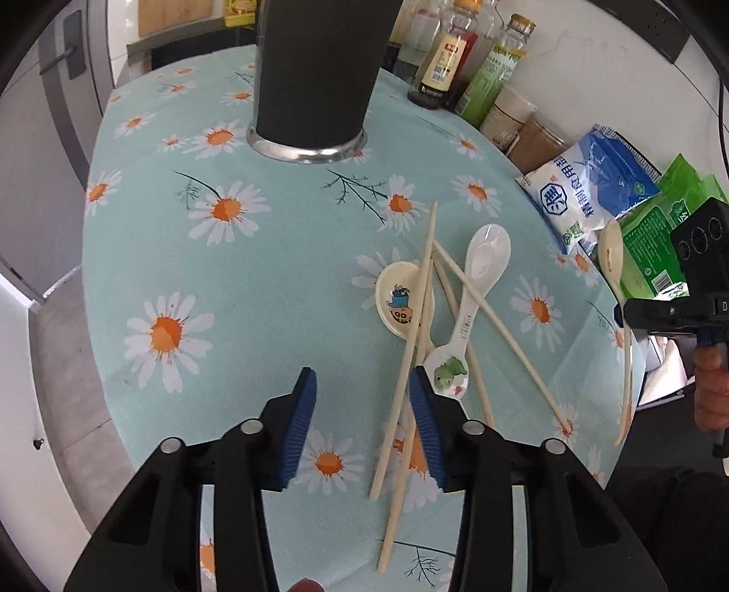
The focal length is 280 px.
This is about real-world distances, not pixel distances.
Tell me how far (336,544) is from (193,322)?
0.480ft

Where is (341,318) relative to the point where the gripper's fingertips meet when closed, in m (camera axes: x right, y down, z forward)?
(-0.014, -0.027, 0.033)

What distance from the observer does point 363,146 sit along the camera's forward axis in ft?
0.796

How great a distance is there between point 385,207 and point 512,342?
141mm

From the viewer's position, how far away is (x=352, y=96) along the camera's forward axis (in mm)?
179

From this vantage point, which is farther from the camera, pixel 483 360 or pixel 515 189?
pixel 515 189

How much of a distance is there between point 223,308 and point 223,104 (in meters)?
0.268

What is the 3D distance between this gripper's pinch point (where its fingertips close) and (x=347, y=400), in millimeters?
24

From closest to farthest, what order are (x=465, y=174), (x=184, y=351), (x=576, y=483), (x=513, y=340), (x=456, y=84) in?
(x=576, y=483) → (x=184, y=351) → (x=513, y=340) → (x=465, y=174) → (x=456, y=84)

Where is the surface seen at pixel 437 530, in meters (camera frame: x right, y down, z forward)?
(0.041, 0.131, 0.120)

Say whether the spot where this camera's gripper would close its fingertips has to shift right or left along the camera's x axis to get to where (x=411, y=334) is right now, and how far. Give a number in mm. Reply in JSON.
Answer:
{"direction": "right", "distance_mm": 26}

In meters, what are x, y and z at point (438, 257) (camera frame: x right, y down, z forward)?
(0.052, -0.034, 0.198)

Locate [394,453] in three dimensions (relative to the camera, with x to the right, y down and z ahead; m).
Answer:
(0.015, 0.081, 0.138)

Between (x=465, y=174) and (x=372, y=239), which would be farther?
(x=465, y=174)

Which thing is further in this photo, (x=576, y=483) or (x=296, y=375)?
(x=296, y=375)

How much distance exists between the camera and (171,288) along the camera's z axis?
0.144m

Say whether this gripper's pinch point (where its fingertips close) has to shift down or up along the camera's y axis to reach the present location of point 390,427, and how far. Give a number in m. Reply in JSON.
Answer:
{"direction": "down", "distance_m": 0.032}

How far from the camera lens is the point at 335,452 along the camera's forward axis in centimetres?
13.1

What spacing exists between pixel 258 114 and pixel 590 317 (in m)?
0.374

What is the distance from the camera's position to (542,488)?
5.3cm

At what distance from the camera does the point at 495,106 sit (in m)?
0.273

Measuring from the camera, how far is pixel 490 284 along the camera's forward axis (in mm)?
191

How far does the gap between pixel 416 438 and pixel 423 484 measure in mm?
28

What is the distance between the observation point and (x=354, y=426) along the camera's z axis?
13.9 cm

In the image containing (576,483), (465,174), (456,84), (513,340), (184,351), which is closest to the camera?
(576,483)

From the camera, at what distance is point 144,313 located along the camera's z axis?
13.2 centimetres

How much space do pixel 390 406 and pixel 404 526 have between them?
0.073 metres
